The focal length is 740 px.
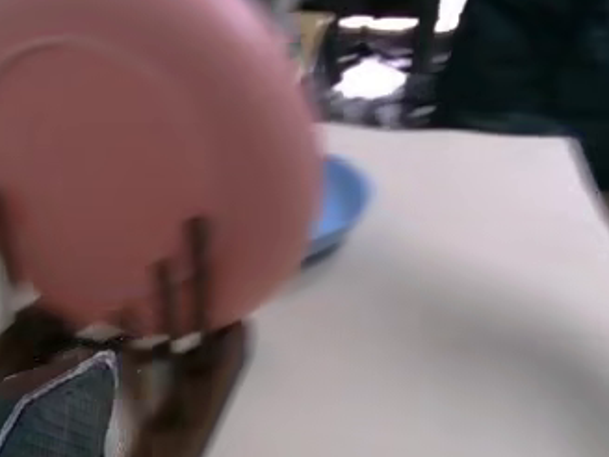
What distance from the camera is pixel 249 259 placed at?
326mm

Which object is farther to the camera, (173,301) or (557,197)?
(557,197)

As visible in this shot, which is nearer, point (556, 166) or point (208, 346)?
point (208, 346)

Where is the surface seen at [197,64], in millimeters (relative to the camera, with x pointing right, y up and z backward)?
(-41, 62, -290)

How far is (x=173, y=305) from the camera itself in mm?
341

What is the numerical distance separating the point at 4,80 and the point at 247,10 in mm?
107

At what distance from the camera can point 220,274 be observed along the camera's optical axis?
0.330m

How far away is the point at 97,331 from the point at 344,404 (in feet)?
0.431

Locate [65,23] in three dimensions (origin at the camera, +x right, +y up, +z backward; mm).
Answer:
(-93, 79, -294)

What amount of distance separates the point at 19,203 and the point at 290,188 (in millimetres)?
128

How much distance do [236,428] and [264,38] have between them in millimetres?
168

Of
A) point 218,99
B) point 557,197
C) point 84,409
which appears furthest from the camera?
point 557,197

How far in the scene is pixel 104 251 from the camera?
1.121 ft

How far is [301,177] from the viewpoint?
1.028ft

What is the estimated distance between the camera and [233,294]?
1.101 feet

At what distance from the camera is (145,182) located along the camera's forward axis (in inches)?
12.55

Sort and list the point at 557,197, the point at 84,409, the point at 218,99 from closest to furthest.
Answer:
the point at 84,409 < the point at 218,99 < the point at 557,197

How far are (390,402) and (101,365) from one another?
0.879 ft

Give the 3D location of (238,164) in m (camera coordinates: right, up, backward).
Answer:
(-0.027, 0.025, -0.304)

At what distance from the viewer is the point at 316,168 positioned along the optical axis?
31.9 cm

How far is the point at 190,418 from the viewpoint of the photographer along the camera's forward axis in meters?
0.310

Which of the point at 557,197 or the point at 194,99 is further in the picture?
the point at 557,197
